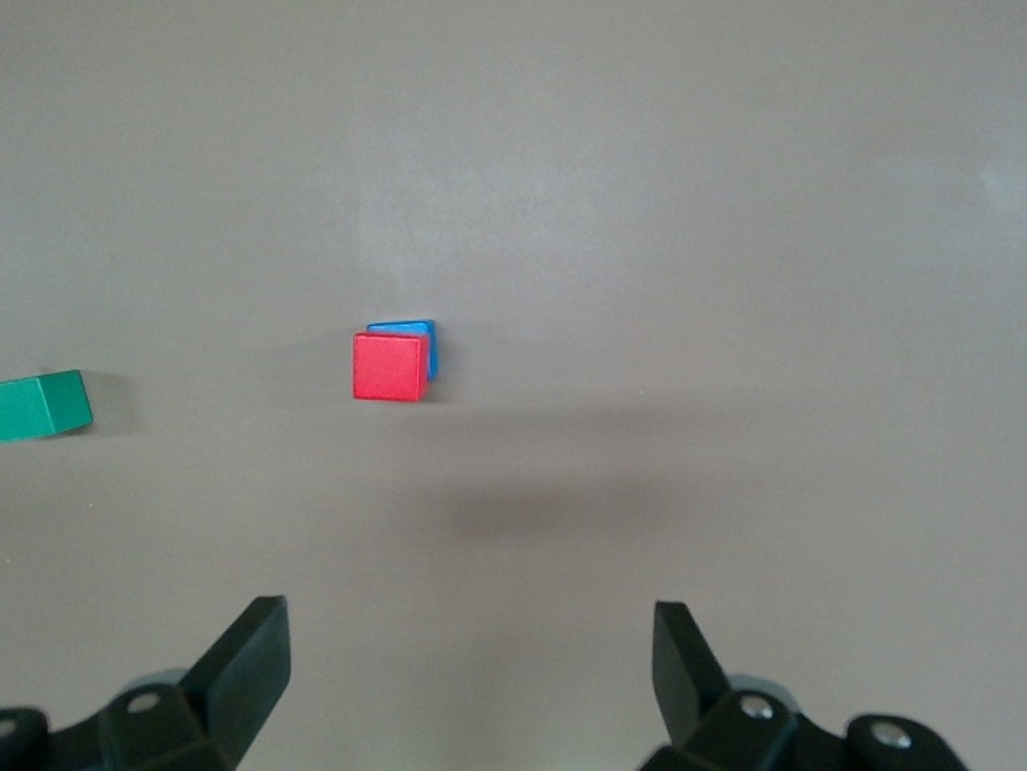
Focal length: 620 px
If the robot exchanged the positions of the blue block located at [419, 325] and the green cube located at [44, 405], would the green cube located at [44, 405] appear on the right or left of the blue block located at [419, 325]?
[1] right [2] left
[1] right
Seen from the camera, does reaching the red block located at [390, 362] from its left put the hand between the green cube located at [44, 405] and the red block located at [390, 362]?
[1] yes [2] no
[1] yes
